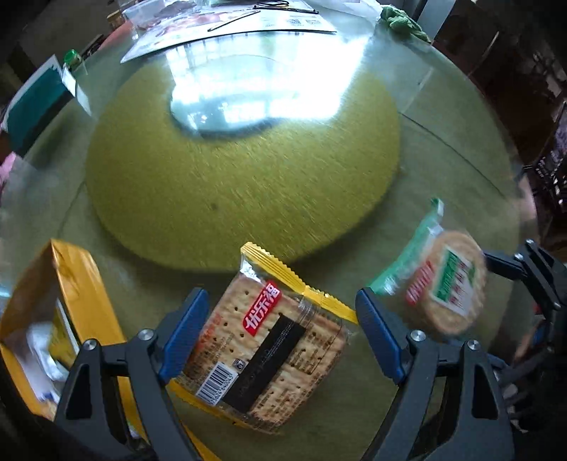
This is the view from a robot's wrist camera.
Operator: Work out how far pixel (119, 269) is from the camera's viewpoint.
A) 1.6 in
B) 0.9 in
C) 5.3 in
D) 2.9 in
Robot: C
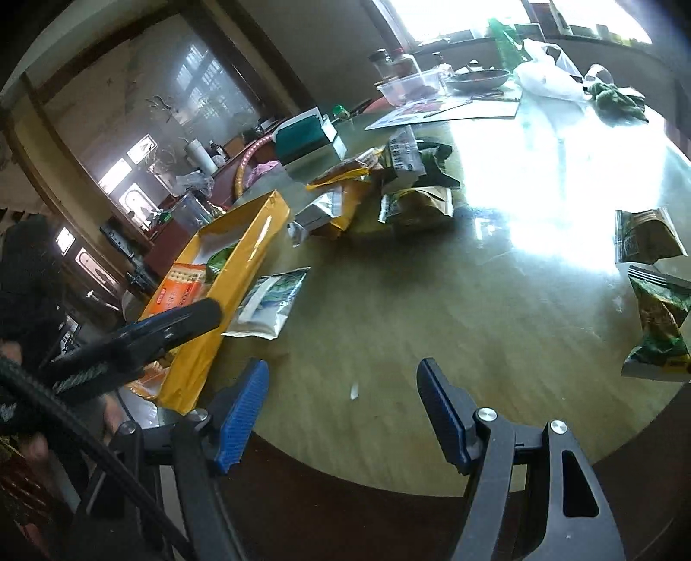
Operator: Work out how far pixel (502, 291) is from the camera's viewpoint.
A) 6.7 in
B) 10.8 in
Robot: A
